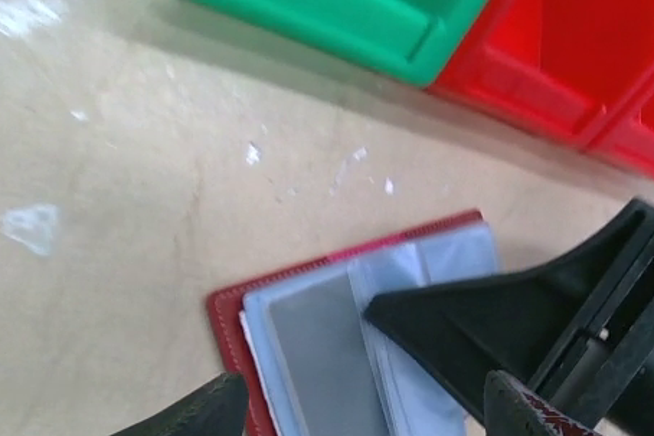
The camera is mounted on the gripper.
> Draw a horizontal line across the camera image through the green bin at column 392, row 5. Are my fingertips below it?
Yep
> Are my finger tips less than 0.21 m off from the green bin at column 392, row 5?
Yep
